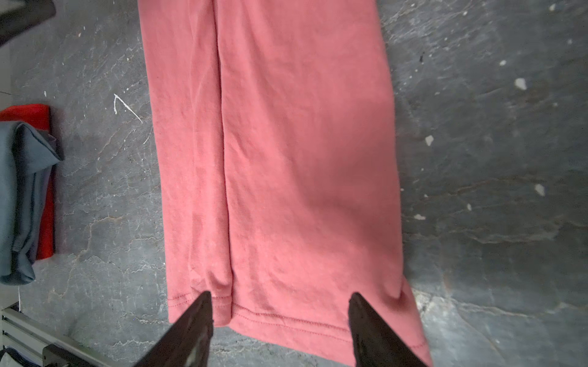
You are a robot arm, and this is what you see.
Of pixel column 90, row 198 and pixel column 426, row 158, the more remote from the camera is pixel column 90, row 198.
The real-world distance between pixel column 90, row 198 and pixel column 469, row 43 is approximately 44 centimetres.
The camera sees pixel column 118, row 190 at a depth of 27 centimetres.
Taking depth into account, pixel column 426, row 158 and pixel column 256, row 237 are 14 centimetres apart.
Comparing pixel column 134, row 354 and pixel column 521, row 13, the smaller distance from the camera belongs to pixel column 521, row 13.
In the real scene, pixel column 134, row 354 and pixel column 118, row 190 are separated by 20 centimetres, point to point.
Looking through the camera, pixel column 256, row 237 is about 18 centimetres away.
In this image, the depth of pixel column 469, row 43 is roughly 12 centimetres.
